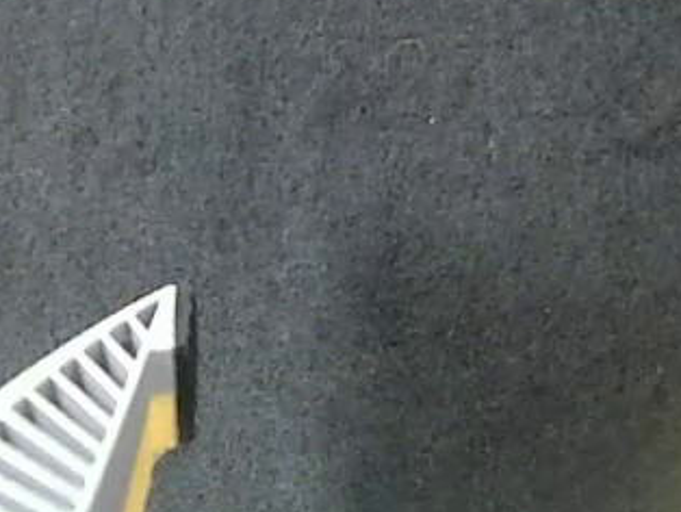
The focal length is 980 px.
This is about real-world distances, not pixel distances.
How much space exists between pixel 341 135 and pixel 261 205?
17mm

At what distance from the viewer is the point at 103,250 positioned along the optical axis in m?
0.161

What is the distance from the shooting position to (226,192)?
15.8 centimetres

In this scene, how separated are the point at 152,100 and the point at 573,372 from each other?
7.8cm

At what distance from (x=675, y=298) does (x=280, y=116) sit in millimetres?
63

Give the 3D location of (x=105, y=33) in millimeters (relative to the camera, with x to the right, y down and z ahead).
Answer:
(-40, -38, 165)

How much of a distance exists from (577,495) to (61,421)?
2.94 inches

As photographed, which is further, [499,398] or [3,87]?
[3,87]

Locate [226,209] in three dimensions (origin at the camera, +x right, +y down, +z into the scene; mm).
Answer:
(-18, -7, 157)

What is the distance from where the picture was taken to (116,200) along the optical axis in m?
0.161

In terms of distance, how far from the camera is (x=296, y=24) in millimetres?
158

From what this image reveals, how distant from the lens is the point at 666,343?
0.142m

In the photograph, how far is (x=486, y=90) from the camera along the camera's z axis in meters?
0.150

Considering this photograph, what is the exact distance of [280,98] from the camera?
0.157 meters

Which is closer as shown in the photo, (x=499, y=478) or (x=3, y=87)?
(x=499, y=478)

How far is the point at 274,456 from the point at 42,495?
6.2cm

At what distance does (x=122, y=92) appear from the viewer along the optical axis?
0.163 metres

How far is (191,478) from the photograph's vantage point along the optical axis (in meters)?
0.154

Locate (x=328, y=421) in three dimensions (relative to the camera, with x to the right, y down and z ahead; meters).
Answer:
(-0.002, 0.025, 0.151)

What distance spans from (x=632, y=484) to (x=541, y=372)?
0.018 m
